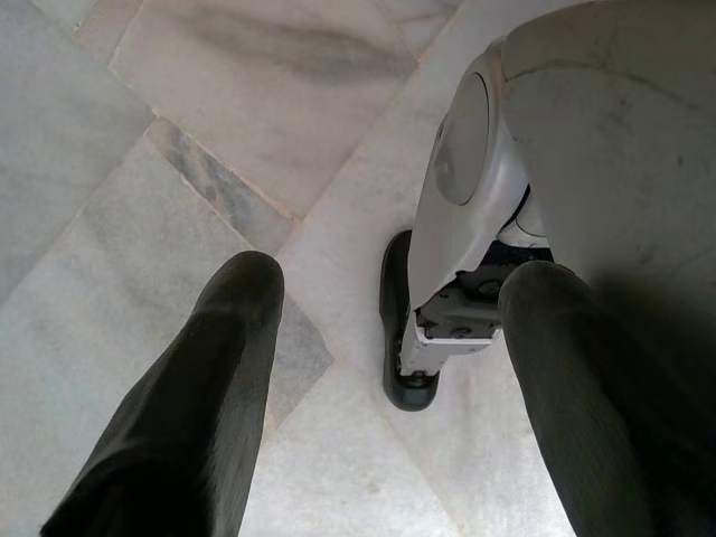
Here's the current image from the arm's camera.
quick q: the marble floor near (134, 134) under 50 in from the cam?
Yes

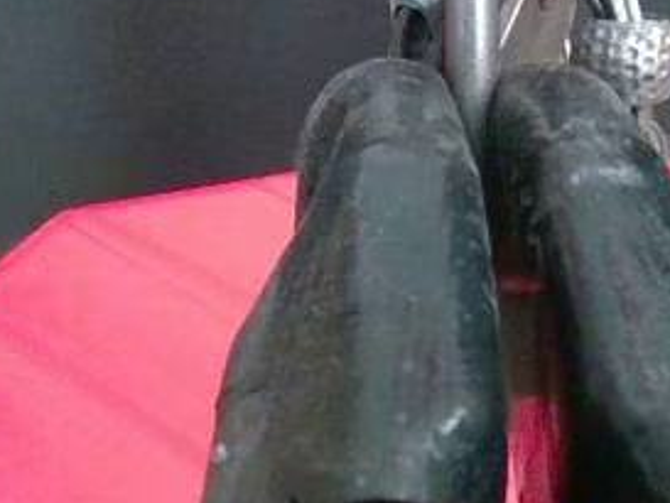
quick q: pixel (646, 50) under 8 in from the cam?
Yes

